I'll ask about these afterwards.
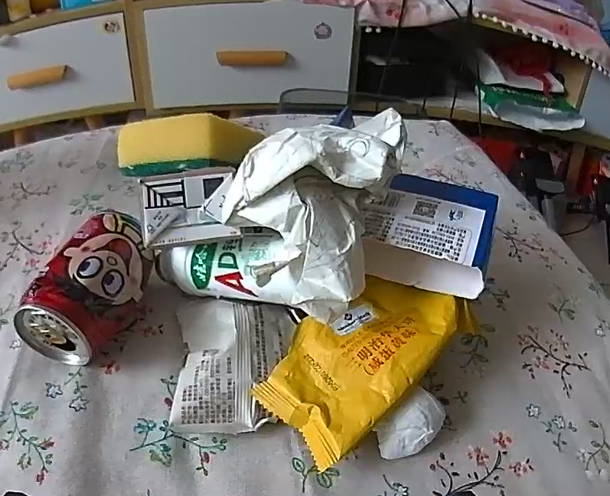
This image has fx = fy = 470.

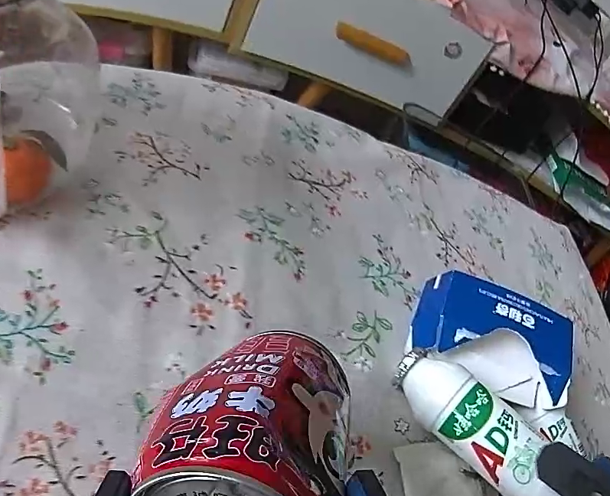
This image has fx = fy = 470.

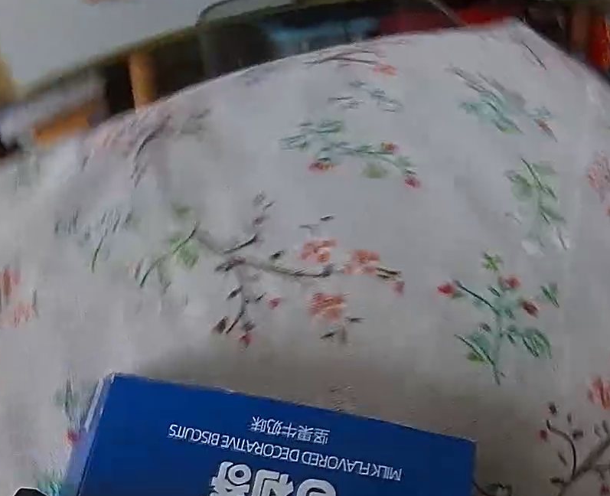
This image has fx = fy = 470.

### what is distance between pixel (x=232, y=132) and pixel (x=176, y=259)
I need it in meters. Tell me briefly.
Roughly 0.062 m in a straight line.

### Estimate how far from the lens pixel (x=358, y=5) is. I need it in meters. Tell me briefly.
About 0.634 m from the camera.

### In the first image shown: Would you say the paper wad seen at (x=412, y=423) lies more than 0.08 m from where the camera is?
Yes

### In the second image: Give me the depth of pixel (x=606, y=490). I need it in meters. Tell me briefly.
Roughly 0.136 m from the viewpoint.

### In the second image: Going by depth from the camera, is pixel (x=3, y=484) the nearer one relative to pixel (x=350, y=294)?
Yes

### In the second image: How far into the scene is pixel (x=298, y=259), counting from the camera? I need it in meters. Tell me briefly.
I'd say 0.262 m.

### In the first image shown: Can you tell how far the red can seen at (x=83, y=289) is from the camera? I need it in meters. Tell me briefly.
Somewhere near 0.207 m.

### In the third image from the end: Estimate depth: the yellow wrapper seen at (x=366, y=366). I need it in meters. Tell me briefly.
The depth is 0.206 m.

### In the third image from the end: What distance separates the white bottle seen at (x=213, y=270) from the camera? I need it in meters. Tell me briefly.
About 0.239 m.

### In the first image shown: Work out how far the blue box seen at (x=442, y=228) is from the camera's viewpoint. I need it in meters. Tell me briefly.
0.222 m from the camera.

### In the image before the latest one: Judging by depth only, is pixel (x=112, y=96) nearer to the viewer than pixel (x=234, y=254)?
No

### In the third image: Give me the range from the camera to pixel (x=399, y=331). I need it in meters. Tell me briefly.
0.127 m.

